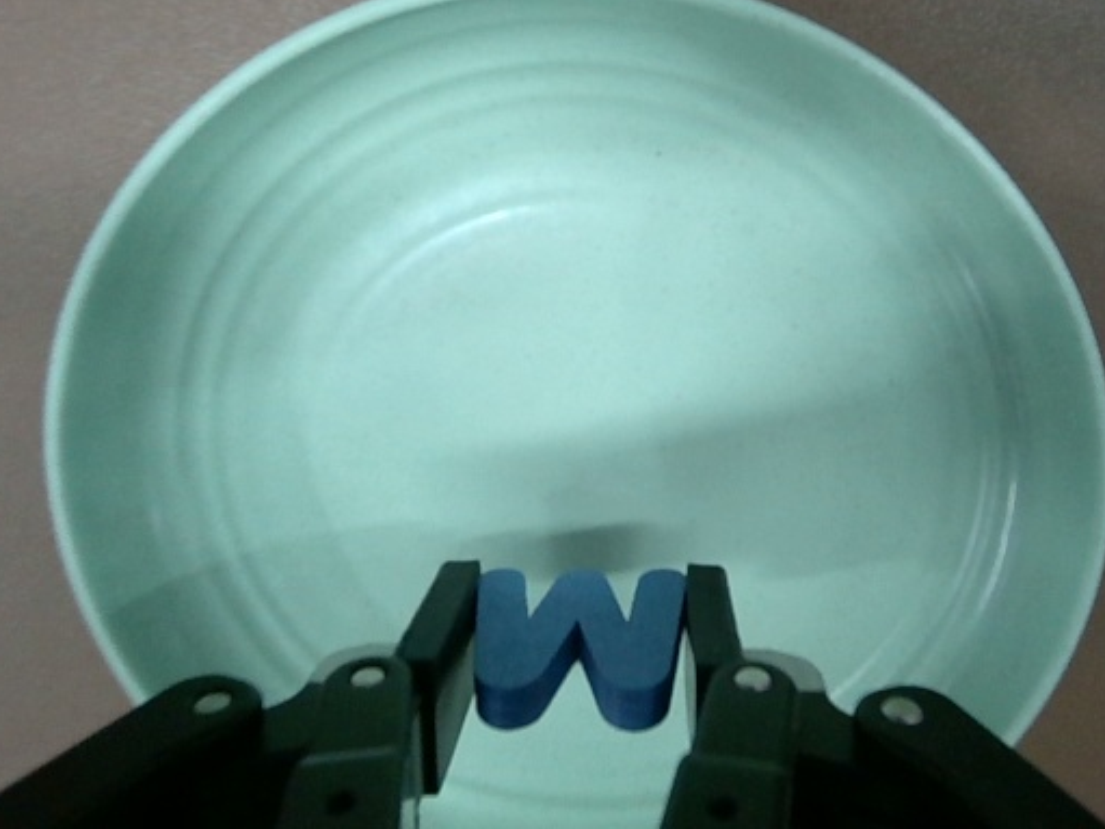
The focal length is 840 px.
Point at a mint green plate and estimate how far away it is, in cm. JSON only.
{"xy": [552, 271], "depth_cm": 16.8}
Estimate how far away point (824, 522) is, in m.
0.18
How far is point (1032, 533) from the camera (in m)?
0.16
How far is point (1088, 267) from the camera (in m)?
0.17
